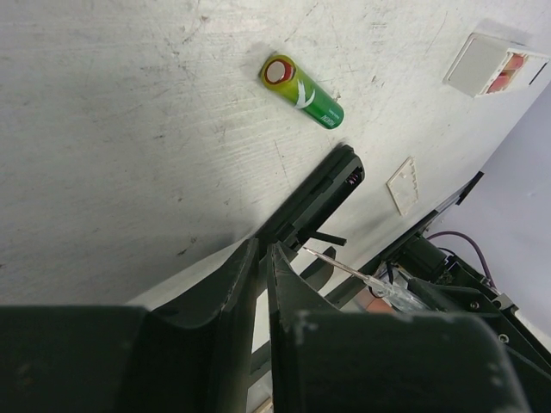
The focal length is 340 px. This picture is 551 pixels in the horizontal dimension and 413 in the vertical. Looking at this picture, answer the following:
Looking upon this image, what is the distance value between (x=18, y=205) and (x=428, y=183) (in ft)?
1.302

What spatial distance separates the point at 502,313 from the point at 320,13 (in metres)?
0.264

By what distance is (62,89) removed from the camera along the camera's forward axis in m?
0.064

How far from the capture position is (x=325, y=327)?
0.033 metres

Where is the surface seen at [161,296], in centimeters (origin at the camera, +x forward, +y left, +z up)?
(13.9, 4.6, -3.5)

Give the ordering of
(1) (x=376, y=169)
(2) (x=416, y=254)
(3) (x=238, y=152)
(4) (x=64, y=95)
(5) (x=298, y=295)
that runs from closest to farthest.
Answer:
(4) (x=64, y=95), (5) (x=298, y=295), (3) (x=238, y=152), (1) (x=376, y=169), (2) (x=416, y=254)

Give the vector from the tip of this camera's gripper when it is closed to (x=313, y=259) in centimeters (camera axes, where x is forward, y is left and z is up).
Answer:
(11.0, -3.6, -2.0)

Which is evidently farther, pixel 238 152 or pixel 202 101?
pixel 238 152

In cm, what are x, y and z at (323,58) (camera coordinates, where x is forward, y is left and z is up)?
(11.2, -1.6, 5.0)

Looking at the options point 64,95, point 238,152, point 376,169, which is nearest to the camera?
point 64,95

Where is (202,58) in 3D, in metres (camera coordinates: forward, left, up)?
(0.081, 0.017, 0.036)

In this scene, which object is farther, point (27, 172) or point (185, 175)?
point (185, 175)

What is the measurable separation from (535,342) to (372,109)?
21.2 centimetres

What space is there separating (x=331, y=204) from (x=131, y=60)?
12.7 centimetres

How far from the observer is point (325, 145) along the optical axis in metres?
0.153

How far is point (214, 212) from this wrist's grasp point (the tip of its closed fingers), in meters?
0.033

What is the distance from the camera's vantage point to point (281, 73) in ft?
0.305

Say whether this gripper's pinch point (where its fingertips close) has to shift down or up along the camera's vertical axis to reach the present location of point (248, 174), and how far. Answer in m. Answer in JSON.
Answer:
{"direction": "up", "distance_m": 0.030}

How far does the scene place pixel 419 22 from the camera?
0.461 feet

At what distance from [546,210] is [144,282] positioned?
0.793m

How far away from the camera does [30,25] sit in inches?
2.16

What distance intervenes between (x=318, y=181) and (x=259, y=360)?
0.883 ft

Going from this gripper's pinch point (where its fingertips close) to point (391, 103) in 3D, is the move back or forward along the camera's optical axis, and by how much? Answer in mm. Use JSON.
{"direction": "forward", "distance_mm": 24}

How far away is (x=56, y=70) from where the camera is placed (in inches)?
2.41

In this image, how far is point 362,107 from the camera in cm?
15.4

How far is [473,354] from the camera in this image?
0.102 feet

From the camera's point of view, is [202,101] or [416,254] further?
[416,254]
